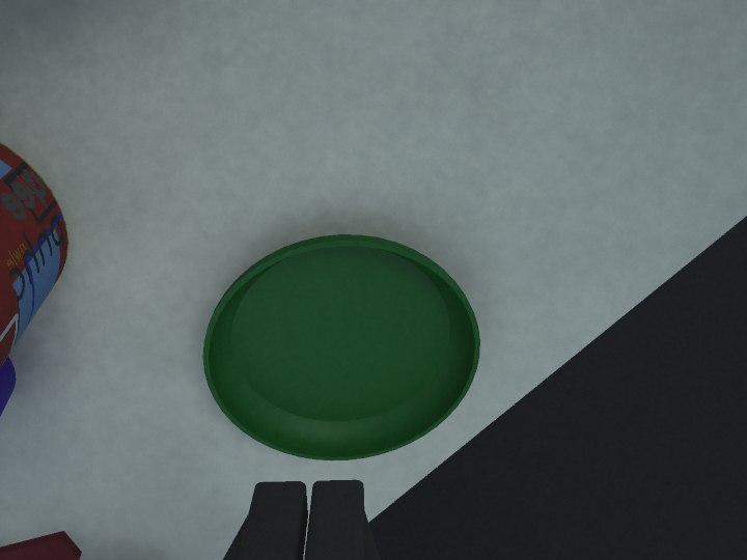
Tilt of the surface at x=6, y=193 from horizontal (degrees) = 90
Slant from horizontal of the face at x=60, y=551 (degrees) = 0
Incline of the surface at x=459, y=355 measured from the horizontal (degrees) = 55
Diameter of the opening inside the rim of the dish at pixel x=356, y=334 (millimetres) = 103
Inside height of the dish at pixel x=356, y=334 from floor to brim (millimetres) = 14
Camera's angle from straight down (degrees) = 32
